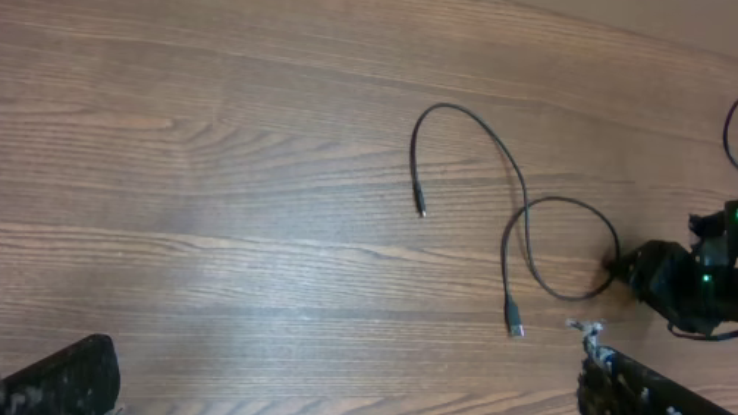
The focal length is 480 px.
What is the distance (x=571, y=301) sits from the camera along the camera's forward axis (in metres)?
0.63

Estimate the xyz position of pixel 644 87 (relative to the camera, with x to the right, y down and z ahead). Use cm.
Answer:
(44.0, -19.2, 76.5)

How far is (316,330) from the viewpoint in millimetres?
508

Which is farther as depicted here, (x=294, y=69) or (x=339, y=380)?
(x=294, y=69)

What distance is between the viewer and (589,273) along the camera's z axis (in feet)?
2.12

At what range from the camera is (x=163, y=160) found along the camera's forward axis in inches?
19.35

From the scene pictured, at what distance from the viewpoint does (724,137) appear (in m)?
0.80

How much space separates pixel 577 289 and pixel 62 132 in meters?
0.63

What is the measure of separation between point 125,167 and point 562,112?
58.0 cm

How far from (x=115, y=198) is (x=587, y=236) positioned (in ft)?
1.93

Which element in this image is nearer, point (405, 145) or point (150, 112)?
point (150, 112)

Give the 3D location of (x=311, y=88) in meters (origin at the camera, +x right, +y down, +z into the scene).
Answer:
(-0.069, -0.143, 0.568)

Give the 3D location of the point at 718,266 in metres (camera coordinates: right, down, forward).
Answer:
(0.376, 0.063, 0.521)

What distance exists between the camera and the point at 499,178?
631mm

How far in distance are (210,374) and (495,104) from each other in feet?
1.60

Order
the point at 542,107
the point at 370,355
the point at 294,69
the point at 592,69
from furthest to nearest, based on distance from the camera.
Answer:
the point at 592,69, the point at 542,107, the point at 294,69, the point at 370,355

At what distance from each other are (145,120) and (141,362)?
0.802 ft

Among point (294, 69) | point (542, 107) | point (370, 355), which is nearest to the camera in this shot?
point (370, 355)

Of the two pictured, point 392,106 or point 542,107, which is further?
point 542,107

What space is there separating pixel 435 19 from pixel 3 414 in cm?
66.9

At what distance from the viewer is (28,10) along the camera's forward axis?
1.564 ft

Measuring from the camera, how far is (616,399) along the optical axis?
0.278 feet

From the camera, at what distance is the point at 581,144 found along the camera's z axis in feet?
2.27
